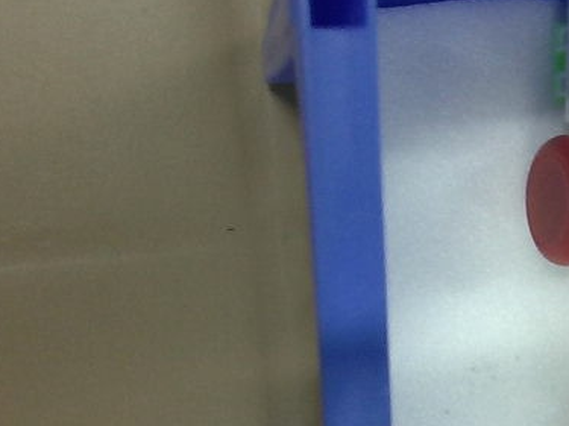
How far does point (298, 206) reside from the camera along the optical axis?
0.241 m

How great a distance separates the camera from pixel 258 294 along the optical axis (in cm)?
25.0

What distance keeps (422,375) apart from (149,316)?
97 mm

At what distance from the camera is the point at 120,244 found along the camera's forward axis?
0.242m

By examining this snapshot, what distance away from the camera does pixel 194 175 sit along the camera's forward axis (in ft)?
0.790

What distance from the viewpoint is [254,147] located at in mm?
240

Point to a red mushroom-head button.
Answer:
[565, 199]

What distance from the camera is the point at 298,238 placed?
9.55 inches

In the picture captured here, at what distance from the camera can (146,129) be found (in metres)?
0.238

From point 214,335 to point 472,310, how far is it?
92 mm

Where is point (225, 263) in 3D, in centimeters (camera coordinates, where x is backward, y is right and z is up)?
(-24.6, -2.0, -1.7)

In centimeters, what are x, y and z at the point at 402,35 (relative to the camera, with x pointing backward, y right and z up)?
(-22.6, 3.8, 5.7)

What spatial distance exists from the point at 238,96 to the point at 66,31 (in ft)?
0.186

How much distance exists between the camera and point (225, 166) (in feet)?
0.790

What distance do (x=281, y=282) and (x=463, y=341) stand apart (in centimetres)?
6.8
